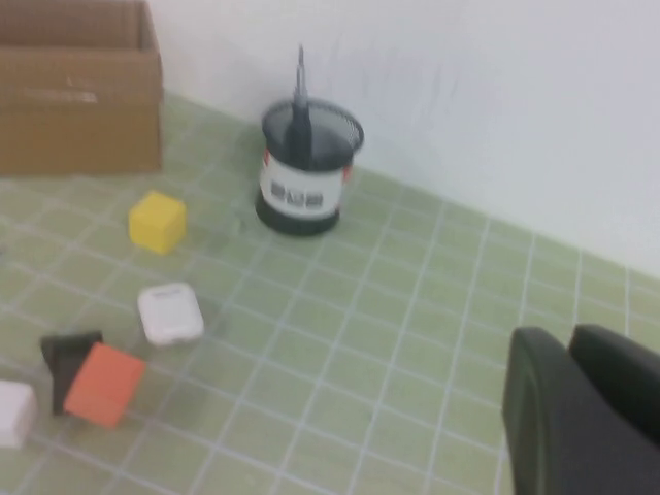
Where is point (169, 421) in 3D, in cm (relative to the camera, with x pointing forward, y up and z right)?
(45.1, -11.5, -11.4)

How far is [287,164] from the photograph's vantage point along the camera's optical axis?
546 mm

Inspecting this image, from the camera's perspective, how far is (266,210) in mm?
594

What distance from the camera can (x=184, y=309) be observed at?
1.556 ft

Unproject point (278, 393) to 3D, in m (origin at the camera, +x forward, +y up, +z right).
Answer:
(0.484, -0.103, -0.038)

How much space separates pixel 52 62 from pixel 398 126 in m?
0.330

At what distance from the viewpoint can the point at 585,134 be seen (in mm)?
588

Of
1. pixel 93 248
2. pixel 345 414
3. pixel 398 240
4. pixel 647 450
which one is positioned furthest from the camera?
pixel 398 240

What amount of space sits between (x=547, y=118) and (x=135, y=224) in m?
0.390

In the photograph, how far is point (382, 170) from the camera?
69.6 centimetres

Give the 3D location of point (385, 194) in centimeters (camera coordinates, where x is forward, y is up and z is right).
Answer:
(68.9, 7.4, 6.3)

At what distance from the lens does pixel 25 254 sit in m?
0.541

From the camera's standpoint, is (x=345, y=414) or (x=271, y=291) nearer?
(x=345, y=414)

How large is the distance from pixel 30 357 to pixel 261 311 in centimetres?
18.1

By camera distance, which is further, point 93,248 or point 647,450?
point 93,248

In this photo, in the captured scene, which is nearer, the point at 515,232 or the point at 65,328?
the point at 65,328

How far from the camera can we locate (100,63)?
1.706 ft

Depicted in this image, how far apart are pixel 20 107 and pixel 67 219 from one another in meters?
0.104

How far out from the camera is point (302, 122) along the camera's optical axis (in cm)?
57.7

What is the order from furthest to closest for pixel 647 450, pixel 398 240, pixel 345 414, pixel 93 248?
1. pixel 398 240
2. pixel 93 248
3. pixel 345 414
4. pixel 647 450

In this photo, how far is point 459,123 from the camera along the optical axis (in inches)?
24.65

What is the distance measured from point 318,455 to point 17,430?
0.199m

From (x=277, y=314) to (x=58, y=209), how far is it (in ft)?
0.759
